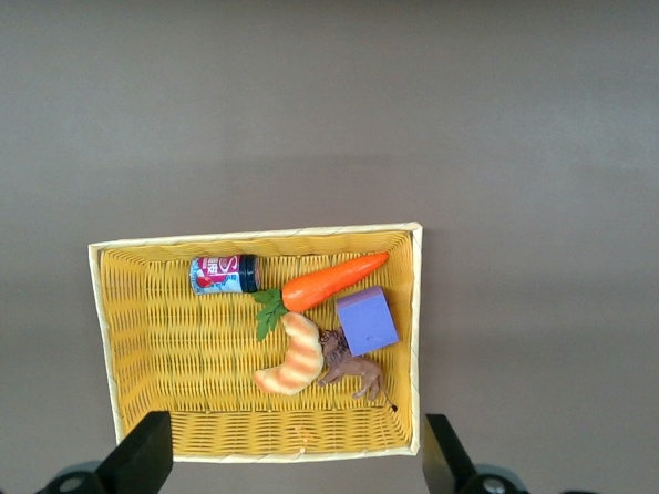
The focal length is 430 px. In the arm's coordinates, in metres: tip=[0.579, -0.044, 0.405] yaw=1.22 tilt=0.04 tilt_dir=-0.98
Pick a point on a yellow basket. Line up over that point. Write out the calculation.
Yellow basket: at (112, 333)
Where the gripper would land: (325, 271)
Offset right in the image ~ -0.265 m
Offset up in the image ~ -0.073 m
Image right, in the arm's axes = (cos(yaw), sin(yaw)) = (cos(1.22), sin(1.22)) = (0.344, 0.939)
Image up, in the arm's axes = (-sin(yaw), cos(yaw)) = (-0.939, 0.344)
Move = offset right * image right + offset up * image up = -0.265 * (0.344, 0.939) + (-0.073) * (-0.939, 0.344) = (-0.023, -0.274) m
Goal = tip + move = (0.579, -0.044) + (-0.023, -0.274) = (0.556, -0.318) m
Length of the move = sqrt((-0.023)**2 + (-0.274)**2) = 0.275 m
Lined up to begin with (within 0.02 m)? 0.275 >= 0.02, so no
